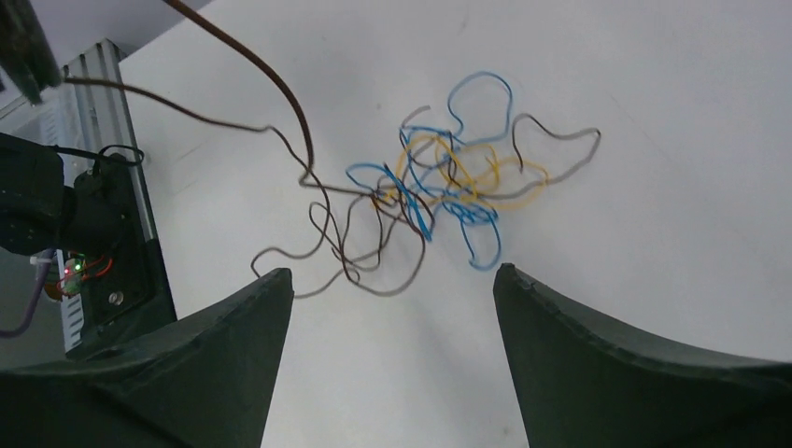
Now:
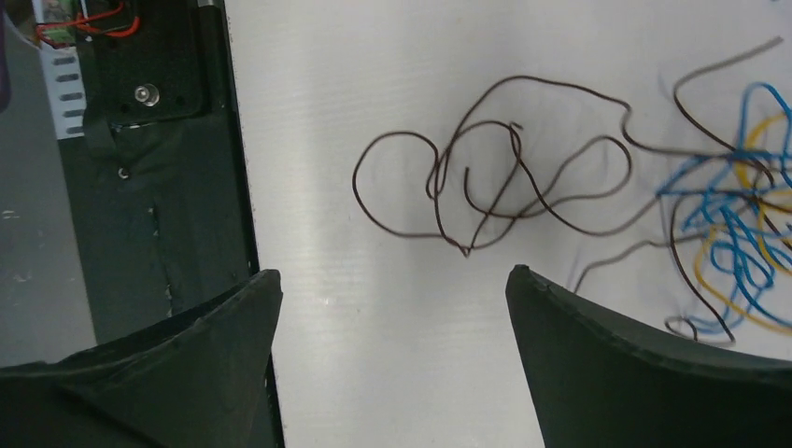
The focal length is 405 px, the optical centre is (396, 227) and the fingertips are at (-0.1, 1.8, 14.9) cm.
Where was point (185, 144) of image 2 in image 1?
[143, 319]
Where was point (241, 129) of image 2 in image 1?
[173, 295]
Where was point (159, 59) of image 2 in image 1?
[123, 276]
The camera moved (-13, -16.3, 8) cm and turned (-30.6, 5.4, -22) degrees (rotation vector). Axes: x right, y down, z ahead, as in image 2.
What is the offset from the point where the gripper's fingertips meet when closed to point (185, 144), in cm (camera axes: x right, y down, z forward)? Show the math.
In image 1: (143, 319)
Lens distortion: small
Corrected for the turn = (143, 319) rotated by (30.6, -5.4, 22) degrees = (85, -30)
Disparity in y = -30 - 144 = -174 px
Pixels from centre = -30 - 227 = -257 px
Depth = (focal length * move down - pixels from centre * move ahead) / disparity = (405 * (-16.3) - (-257) * 8) / (-174) = (-6601.5 - (-2056)) / (-174) = -4545.5 / (-174) = 26.1 cm
Right of the camera: about -13.8 cm
Down from the camera: about -5.4 cm
From the fingertips = (right, down, depth) - fingertips = (-13.8, -5.4, 26.1) - (-0.1, 1.8, 14.9) = (-13.7, -7.2, 11.2) cm
Between the fingers? no
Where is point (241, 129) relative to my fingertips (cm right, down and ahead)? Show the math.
In image 1: (173, 295)
Lens distortion: small
Corrected for the turn = (173, 295) rotated by (30.6, -5.4, 22) degrees = (124, -46)
Disparity in y = -46 - 129 = -175 px
Pixels from centre = -46 - 227 = -273 px
Depth = (focal length * move down - pixels from centre * move ahead) / disparity = (405 * (-16.3) - (-273) * 8) / (-175) = (-6601.5 - (-2184)) / (-175) = -4417.5 / (-175) = 25.2 cm
Right of the camera = (x - centre x) * depth / focal length = (241 - 396) * 25.2 / 405 = -9.6 cm
Down from the camera = (y - centre y) * depth / focal length = (129 - 227) * 25.2 / 405 = -6.1 cm
From the fingertips = (right, down, depth) - fingertips = (-9.6, -6.1, 25.2) - (-0.1, 1.8, 14.9) = (-9.5, -7.9, 10.3) cm
Between the fingers? no
